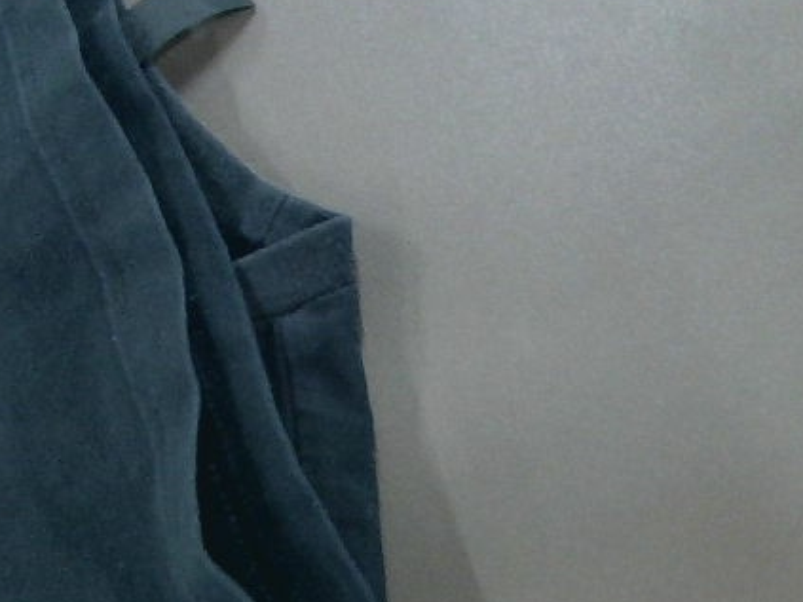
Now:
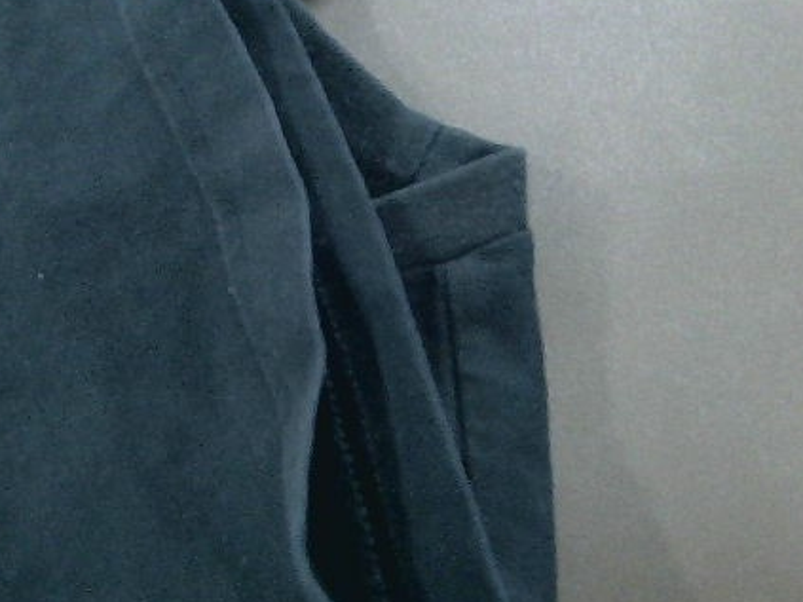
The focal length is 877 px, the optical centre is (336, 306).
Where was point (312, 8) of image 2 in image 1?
[185, 93]
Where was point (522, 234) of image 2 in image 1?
[345, 289]
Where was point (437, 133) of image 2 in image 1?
[282, 203]
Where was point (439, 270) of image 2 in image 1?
[277, 322]
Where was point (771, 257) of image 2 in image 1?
[555, 305]
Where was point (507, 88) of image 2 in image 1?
[346, 160]
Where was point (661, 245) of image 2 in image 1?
[467, 296]
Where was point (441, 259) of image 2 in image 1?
[279, 312]
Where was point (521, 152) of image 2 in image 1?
[346, 219]
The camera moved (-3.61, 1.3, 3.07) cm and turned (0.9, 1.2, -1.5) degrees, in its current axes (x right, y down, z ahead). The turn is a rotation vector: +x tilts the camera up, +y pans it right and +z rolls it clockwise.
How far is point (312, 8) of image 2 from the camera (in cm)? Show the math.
In image 1: (185, 93)
Lens distortion: small
Corrected for the turn = (185, 93) rotated by (-0.9, -1.2, 1.5) degrees = (172, 103)
Shift in x = 172 - 312 = -140 px
Pixels from centre = 172 - 336 = -164 px
Depth = (focal length * move right - pixels from centre * move ahead) / shift = (877 * (-3.61) - (-164) * 3.07) / (-140) = (-3165.97 - (-503.48)) / (-140) = -2662.49 / (-140) = 19.0 cm
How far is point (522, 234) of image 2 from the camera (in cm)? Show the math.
In image 1: (345, 289)
Lens distortion: small
Corrected for the turn = (345, 289) rotated by (-0.9, -1.2, 1.5) degrees = (327, 303)
Shift in x = 327 - 522 = -195 px
Pixels from centre = 327 - 336 = -9 px
Depth = (focal length * move right - pixels from centre * move ahead) / shift = (877 * (-3.61) - (-9) * 3.07) / (-195) = (-3165.97 - (-27.63)) / (-195) = -3138.34 / (-195) = 16.1 cm
